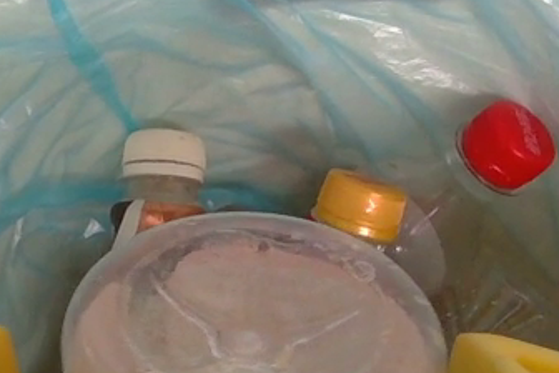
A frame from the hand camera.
Input: Putting the orange-label bottle at (255,318) and the white cap at (165,155) in a lunchbox without changing their sideways order in the image, on which side does the white cap at (165,155) end up: left or right?
A. right B. left
Output: B.
Input: Of the white cap at (165,155) or the orange-label bottle at (255,318), which one would someone be wrong to call the one on the left in this photo?
A. the orange-label bottle B. the white cap
Output: A.
Input: If the orange-label bottle at (255,318) were perfectly sharp in this shot, would any blur on the white cap at (165,155) come from it being behind the focus or in front of the focus?
A. behind the focus B. in front of the focus
Output: A.
Input: Trimming the picture strip by strip from its bottom, does the red cap at (508,145) survive longer than the orange-label bottle at (255,318)?
A. no B. yes
Output: B.
Input: Which is horizontally closer to the image's right edge, the orange cap at (361,207) or the red cap at (508,145)?
A. the red cap B. the orange cap
Output: A.
